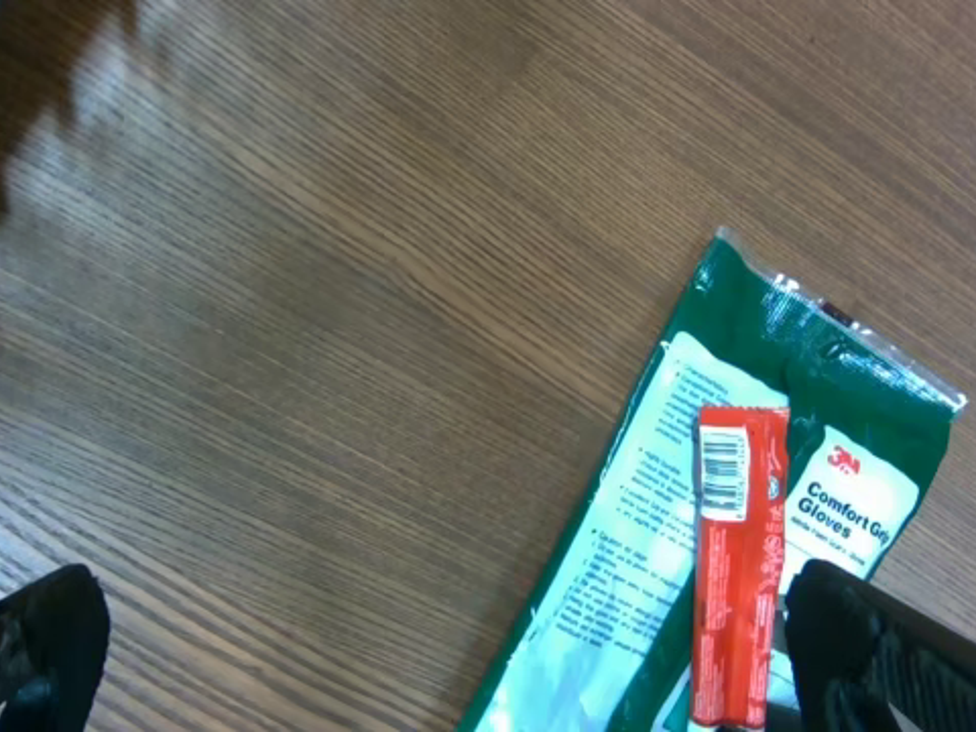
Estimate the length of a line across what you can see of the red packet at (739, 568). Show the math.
Actual span ≈ 3.0 cm
Edge pixels: (698, 567), (779, 569)
Span in the image = √((779 − 698)² + (569 − 567)²) = 81 px
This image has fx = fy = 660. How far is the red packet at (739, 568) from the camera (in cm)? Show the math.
Distance = focal length × actual span / span in the image = 660 × 3.0 / 81 = 24.4 cm
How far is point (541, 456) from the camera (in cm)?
24.2
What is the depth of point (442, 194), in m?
0.233
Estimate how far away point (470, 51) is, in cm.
23.3
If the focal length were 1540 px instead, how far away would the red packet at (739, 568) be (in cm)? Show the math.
Distance = focal length × actual span / span in the image = 1540 × 3.0 / 81 = 57.0 cm
